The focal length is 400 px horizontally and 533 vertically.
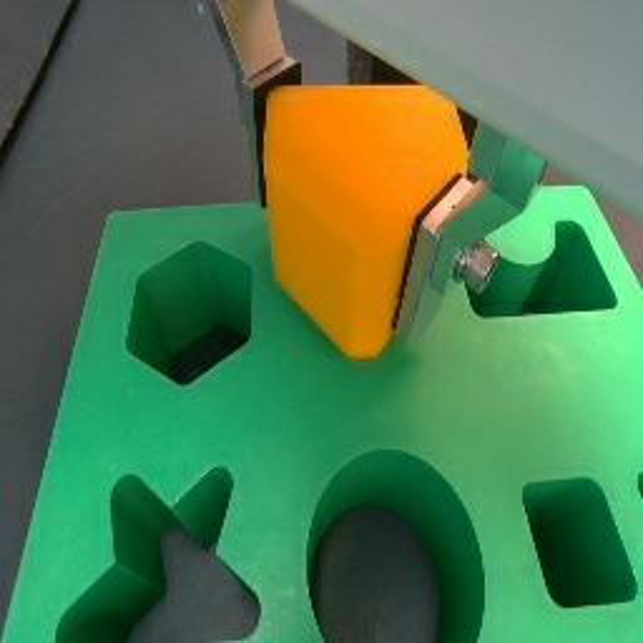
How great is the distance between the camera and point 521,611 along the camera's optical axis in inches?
4.38

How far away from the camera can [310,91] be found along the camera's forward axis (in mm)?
133

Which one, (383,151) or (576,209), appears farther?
(576,209)

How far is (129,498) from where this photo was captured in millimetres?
134

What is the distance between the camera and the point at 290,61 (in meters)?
0.14

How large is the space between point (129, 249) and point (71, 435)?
63mm

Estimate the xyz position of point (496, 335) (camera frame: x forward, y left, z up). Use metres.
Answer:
(0.154, -0.072, -0.003)

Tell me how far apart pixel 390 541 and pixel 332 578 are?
26mm

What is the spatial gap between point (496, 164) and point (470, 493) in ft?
0.26

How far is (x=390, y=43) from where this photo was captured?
0.239 feet

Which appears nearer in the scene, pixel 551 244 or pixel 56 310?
pixel 551 244

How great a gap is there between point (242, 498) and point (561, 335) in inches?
5.14

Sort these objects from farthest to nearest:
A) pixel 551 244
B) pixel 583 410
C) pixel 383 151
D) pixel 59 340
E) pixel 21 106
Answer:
pixel 21 106
pixel 59 340
pixel 551 244
pixel 583 410
pixel 383 151

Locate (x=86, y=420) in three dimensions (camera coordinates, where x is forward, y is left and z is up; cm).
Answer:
(13.7, 8.0, -2.5)

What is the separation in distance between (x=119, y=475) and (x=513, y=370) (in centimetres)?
14.3

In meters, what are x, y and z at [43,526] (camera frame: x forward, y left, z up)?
(0.122, 0.084, -0.047)

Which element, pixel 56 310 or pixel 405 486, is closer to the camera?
pixel 405 486

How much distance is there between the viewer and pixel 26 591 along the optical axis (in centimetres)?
11.4

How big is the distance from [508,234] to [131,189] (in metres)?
0.23

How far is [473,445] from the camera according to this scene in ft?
0.44

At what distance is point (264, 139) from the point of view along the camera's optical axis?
132mm

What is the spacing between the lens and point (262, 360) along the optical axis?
0.15 meters

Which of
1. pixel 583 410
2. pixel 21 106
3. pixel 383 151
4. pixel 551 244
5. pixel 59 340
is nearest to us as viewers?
pixel 383 151
